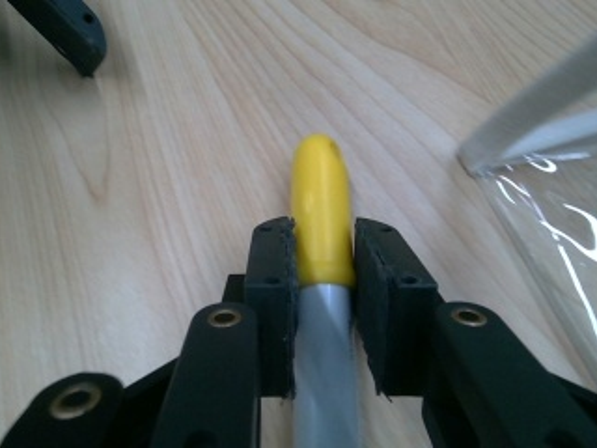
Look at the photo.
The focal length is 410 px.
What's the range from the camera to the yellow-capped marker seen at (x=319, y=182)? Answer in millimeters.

Approx. 97mm

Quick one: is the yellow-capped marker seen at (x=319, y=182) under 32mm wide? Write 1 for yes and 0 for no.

1

